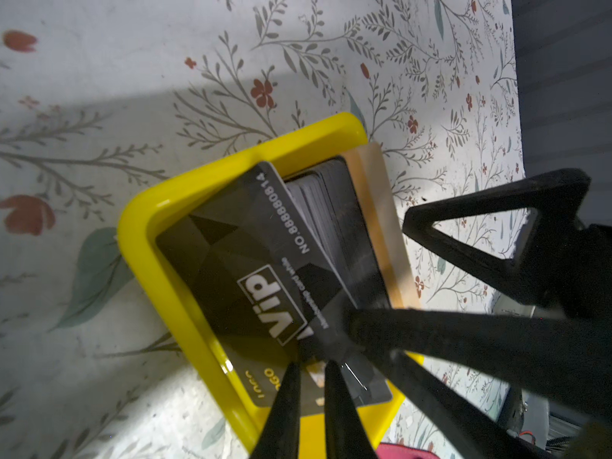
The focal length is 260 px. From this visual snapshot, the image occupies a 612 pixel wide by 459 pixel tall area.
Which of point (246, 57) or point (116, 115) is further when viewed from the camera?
point (246, 57)

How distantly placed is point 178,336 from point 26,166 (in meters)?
0.067

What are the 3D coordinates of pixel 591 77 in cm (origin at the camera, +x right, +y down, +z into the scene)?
(42.5, -21.1, 37.4)

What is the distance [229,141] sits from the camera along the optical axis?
11.5 centimetres

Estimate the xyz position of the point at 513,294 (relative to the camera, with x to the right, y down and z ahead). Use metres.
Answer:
(0.114, 0.033, 0.138)

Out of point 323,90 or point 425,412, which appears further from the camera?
point 323,90

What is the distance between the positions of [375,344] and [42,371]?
0.337ft

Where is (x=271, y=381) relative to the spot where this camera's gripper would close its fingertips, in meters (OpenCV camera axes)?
(-0.014, 0.002, 0.003)

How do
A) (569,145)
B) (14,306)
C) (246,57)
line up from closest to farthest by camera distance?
(14,306), (246,57), (569,145)

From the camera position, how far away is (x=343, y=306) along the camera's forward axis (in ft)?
0.292

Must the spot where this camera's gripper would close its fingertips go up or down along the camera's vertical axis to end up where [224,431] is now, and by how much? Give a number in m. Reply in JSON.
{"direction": "down", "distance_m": 0.032}

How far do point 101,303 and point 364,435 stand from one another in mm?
90

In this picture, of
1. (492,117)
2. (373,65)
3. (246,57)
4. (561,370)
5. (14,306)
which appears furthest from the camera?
(492,117)

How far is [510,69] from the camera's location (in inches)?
14.86

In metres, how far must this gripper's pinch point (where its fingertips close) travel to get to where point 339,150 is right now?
0.084

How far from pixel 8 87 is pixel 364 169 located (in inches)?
4.43

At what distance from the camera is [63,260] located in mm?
82

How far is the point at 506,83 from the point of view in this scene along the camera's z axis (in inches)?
14.35

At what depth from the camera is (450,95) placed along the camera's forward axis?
0.253 m

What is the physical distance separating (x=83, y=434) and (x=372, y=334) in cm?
10.0

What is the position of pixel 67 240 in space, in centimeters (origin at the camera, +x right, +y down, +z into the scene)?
(-7.5, 0.3, 8.3)

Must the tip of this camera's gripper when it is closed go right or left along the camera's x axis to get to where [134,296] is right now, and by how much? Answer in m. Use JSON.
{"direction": "left", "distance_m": 0.063}

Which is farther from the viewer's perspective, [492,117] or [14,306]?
[492,117]

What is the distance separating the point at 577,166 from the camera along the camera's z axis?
413 millimetres

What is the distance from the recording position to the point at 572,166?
1.371 ft

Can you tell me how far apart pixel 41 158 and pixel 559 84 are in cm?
61.3

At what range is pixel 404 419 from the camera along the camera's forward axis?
0.205 meters
